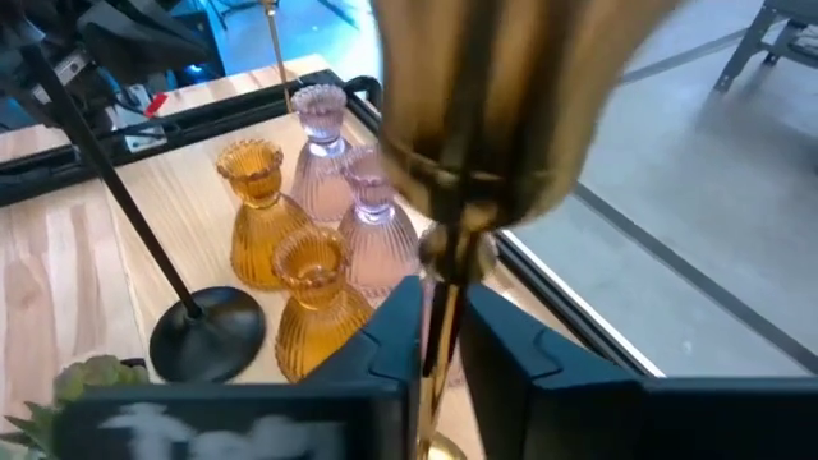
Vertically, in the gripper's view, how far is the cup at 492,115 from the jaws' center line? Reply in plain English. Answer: Moving 50 millimeters up aligns it.
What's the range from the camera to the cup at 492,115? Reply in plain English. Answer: Its depth is about 61 millimeters.
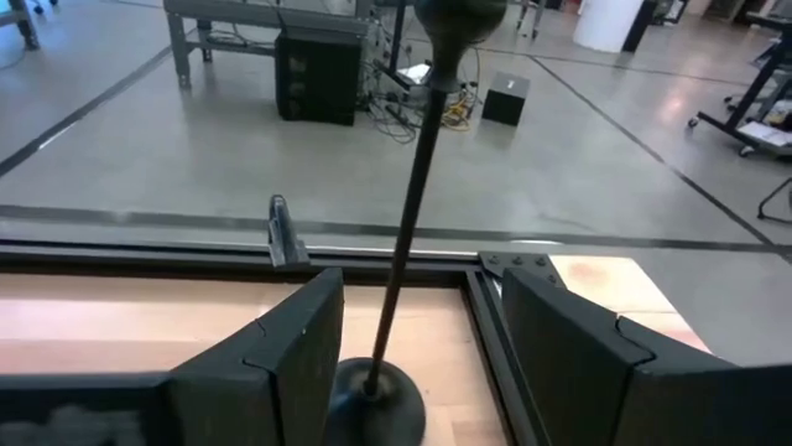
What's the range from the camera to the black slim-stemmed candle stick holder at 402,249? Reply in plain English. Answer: Its depth is about 151 millimeters.
